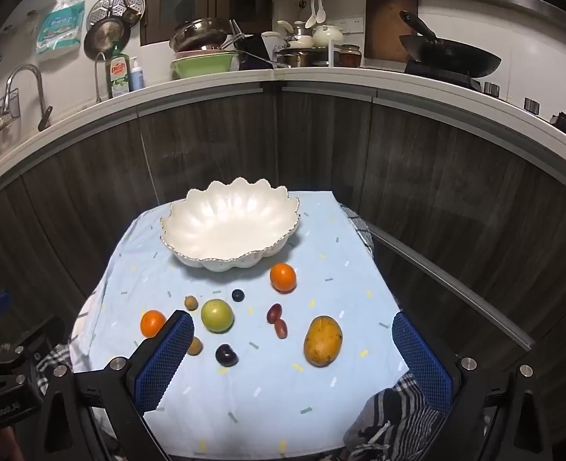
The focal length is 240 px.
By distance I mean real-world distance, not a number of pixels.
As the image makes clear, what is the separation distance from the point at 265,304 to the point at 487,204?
0.44 meters

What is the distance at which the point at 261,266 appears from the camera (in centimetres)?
43.6

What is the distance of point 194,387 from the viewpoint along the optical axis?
0.25 meters

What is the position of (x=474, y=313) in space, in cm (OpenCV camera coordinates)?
(43.6, 18.4, 39.9)

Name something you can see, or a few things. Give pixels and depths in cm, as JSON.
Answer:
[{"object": "checked cloth", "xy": [391, 422], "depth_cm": 17.4}, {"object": "green apple", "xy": [217, 315], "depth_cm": 31.0}, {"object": "yellow mango", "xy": [322, 340], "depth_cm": 27.7}, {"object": "white scalloped bowl", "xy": [230, 226], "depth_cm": 53.2}]

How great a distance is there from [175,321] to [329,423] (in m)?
0.24

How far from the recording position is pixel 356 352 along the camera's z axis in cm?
28.8

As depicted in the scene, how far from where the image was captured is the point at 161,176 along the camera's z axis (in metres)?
0.64

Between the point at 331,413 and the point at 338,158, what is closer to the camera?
the point at 331,413

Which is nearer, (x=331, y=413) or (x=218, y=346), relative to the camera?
(x=331, y=413)

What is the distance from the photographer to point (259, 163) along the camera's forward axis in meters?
0.83

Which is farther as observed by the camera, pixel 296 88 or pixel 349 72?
pixel 296 88

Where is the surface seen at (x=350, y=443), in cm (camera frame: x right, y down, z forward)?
(6.9, 22.4, 17.3)

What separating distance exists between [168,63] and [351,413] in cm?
132.4

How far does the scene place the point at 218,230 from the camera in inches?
20.55

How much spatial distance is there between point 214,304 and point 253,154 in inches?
23.53

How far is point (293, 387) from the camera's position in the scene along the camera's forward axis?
0.833 feet

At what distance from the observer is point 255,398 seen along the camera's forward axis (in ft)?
0.79
